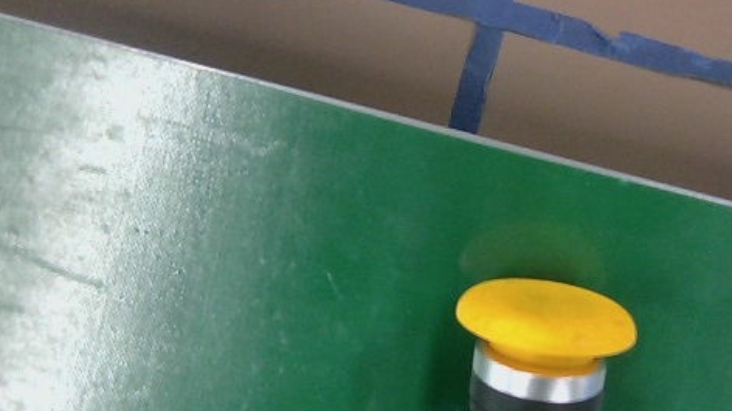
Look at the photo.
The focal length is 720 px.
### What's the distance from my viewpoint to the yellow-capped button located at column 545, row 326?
6.1 inches

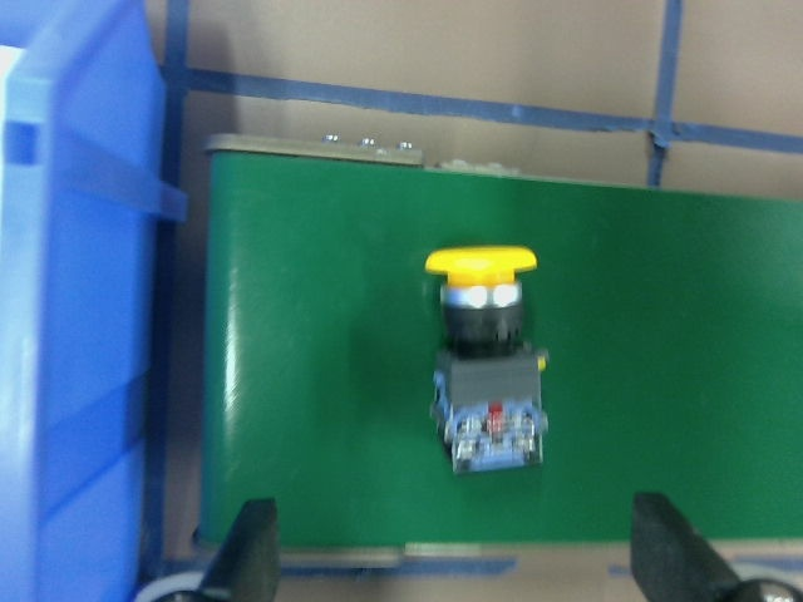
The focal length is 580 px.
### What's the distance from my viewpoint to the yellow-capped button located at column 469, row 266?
8.5 inches

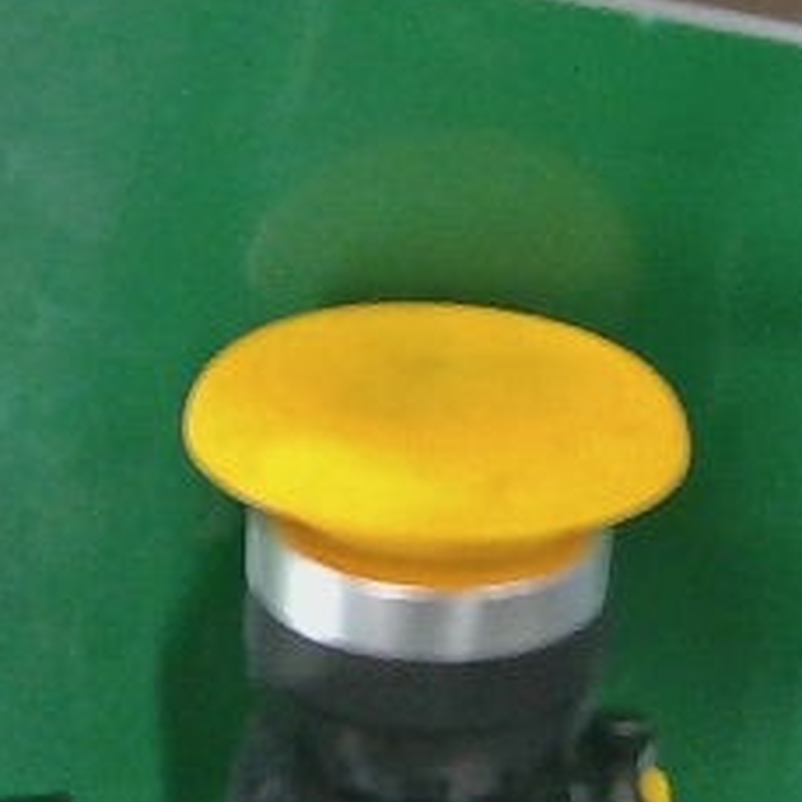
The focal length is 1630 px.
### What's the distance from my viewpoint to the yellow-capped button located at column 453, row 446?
5.0 inches

